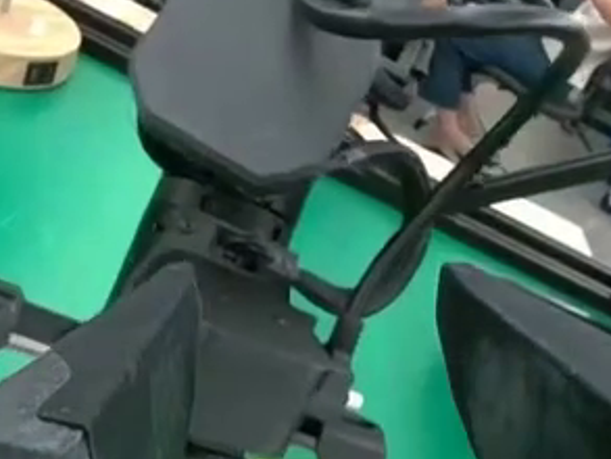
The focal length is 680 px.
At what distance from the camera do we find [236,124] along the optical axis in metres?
0.184

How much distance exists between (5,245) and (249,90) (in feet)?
0.869

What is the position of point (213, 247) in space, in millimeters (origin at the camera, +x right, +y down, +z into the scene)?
(-34, 6, 247)

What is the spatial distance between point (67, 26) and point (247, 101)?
1.479 ft

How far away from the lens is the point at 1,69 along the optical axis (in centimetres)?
49.5

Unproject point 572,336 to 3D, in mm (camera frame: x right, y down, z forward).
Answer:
(30, 12, 81)

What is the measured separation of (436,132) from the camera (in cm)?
234.3

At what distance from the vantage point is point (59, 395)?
0.210ft

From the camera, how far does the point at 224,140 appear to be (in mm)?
183

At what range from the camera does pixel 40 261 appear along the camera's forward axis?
394 mm

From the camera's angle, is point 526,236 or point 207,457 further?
point 526,236

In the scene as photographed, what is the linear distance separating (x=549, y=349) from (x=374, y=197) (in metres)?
0.583

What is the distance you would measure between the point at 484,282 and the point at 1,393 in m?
0.066

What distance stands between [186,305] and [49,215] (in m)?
0.367

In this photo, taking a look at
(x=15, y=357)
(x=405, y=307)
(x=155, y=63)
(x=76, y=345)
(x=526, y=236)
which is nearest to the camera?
(x=76, y=345)

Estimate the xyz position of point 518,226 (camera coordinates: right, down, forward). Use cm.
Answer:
(21.4, -0.5, 70.3)

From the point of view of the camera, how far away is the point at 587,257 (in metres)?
0.722

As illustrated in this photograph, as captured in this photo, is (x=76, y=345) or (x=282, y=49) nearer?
(x=76, y=345)

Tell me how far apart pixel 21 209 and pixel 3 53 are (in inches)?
5.82

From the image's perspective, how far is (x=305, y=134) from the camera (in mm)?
188

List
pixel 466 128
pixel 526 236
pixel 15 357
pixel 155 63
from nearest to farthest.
pixel 155 63
pixel 15 357
pixel 526 236
pixel 466 128

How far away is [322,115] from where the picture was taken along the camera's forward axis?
19.0 cm

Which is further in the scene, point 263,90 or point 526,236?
point 526,236
